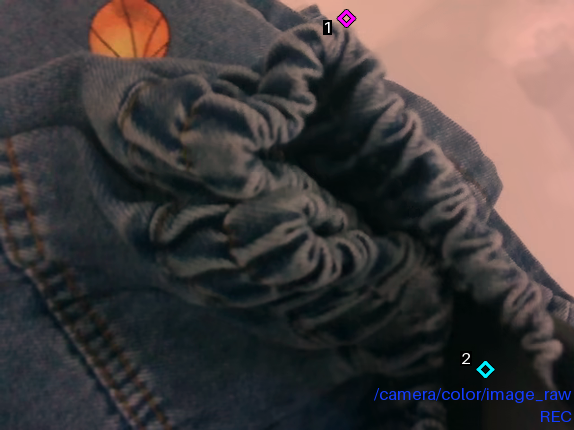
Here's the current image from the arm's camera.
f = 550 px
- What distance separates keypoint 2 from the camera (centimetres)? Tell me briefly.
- About 9.7 cm from the camera.
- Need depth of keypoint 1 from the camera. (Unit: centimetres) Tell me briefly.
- Its depth is about 25.4 cm.
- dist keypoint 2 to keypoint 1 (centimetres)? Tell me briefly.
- That's roughly 19.7 cm.
